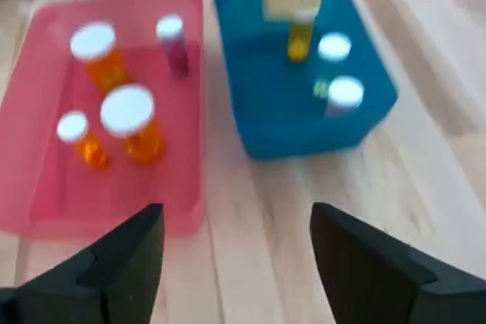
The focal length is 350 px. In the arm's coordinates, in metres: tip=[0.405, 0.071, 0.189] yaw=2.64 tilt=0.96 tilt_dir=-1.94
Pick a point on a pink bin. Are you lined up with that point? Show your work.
Pink bin: at (51, 162)
Spot straight below the gripper: (251, 318)
Offset right in the picture ~ -0.190 m
Offset up in the picture ~ 0.148 m
Picture right, in the arm's axes = (cos(yaw), sin(yaw)) = (cos(2.64), sin(2.64)) = (-0.877, 0.481)
Picture up, in the arm's axes = (-sin(yaw), cos(yaw)) = (-0.481, -0.877)
Move = offset right * picture right + offset up * picture up = -0.190 * (-0.877, 0.481) + 0.148 * (-0.481, -0.877) = (0.095, -0.221) m
Goal = tip + move = (0.405, 0.071) + (0.095, -0.221) = (0.500, -0.150) m
Distance to move = sqrt(0.095**2 + (-0.221)**2) = 0.241 m
Lined up (within 0.02 m)? 0.241 >= 0.02, so no
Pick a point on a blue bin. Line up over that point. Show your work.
Blue bin: at (273, 85)
Spot straight below the gripper: (251, 318)
Offset right in the picture ~ 0.042 m
Offset up in the picture ~ 0.226 m
Picture right, in the arm's axes = (cos(yaw), sin(yaw)) = (cos(2.64), sin(2.64)) = (-0.877, 0.481)
Picture up, in the arm's axes = (-sin(yaw), cos(yaw)) = (-0.481, -0.877)
Move = offset right * picture right + offset up * picture up = 0.042 * (-0.877, 0.481) + 0.226 * (-0.481, -0.877) = (-0.146, -0.178) m
Goal = tip + move = (0.405, 0.071) + (-0.146, -0.178) = (0.259, -0.107) m
Distance to move = sqrt((-0.146)**2 + (-0.178)**2) = 0.230 m
Already lined up (within 0.02 m)? 0.230 >= 0.02, so no
